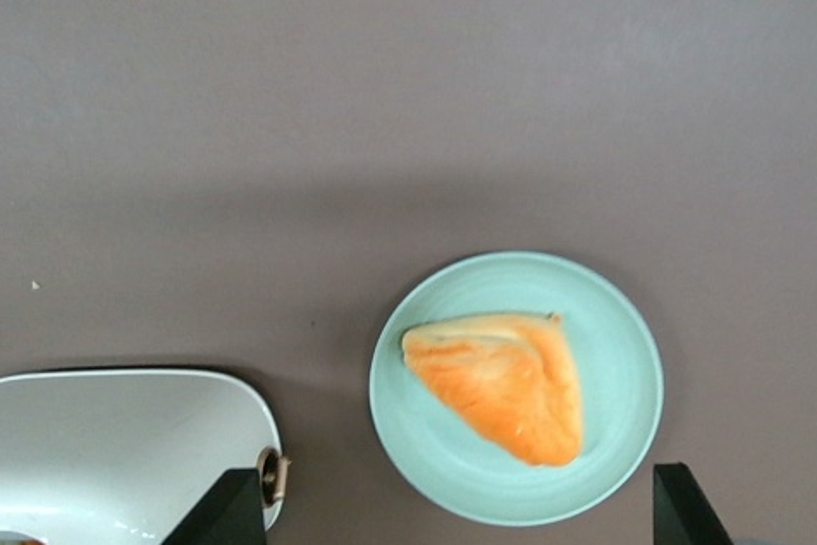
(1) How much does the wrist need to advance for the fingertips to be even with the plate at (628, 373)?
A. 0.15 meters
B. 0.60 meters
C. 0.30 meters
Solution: C.
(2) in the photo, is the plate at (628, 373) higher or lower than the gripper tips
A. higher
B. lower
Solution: A.
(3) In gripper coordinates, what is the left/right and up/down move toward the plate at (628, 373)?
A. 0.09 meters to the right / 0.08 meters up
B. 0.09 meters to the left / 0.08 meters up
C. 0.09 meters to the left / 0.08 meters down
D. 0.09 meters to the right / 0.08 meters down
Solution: D.
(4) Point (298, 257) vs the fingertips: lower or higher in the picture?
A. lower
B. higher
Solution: B.
